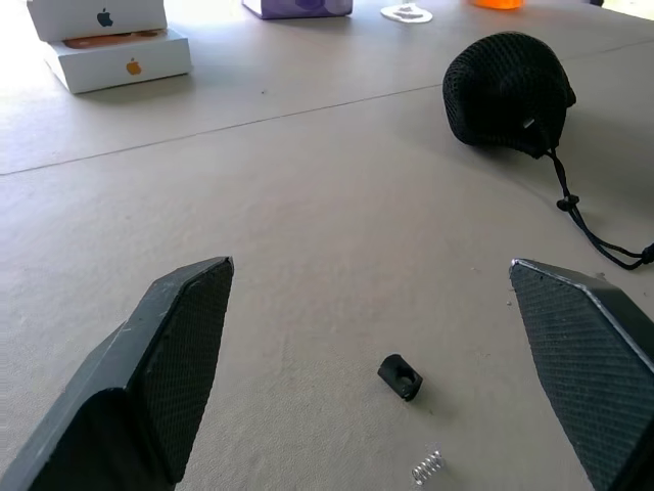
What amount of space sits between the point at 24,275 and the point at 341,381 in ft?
0.485

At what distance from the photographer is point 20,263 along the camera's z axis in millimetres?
183

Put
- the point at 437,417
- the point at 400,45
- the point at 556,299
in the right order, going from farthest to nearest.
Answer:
the point at 400,45, the point at 437,417, the point at 556,299

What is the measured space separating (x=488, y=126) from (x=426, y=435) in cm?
21.1

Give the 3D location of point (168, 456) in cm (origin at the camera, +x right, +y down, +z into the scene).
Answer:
(-2.6, 3.4, 6.6)

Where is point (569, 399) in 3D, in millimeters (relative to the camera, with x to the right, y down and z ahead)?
(46, 29, 76)

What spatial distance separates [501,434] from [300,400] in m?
0.072

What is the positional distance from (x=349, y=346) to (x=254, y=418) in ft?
0.151

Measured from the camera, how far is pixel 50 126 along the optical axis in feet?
0.883

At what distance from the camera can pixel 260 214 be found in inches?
8.48

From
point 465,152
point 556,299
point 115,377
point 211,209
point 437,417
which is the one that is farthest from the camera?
point 465,152

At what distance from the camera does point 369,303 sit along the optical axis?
0.587 ft

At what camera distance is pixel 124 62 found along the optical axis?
0.309m

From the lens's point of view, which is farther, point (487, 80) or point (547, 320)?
point (487, 80)

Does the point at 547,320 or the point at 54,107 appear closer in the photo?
the point at 547,320

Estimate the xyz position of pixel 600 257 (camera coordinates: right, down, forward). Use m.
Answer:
(0.143, 0.005, 0.207)

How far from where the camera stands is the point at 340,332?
0.168m

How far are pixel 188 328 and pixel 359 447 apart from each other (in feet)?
0.294

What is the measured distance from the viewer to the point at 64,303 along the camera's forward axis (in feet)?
0.555

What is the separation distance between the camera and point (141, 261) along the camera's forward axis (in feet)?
0.619

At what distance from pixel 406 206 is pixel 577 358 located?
0.527 feet

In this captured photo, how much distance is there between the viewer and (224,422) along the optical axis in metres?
0.139

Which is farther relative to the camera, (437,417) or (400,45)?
(400,45)
